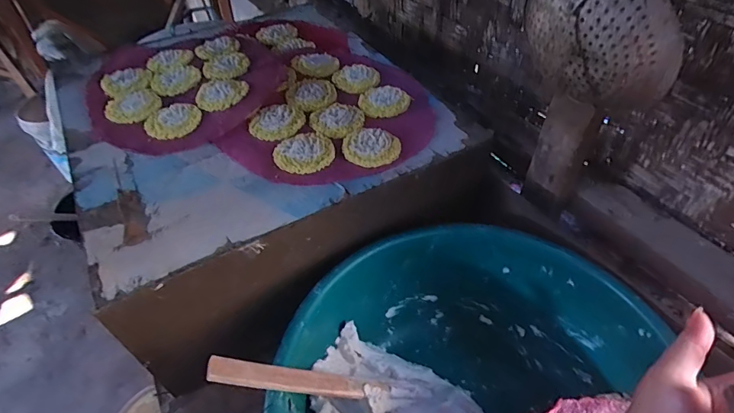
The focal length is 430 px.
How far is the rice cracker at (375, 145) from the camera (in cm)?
58.3
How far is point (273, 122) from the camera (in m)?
0.625
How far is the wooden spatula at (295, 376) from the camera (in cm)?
45.1
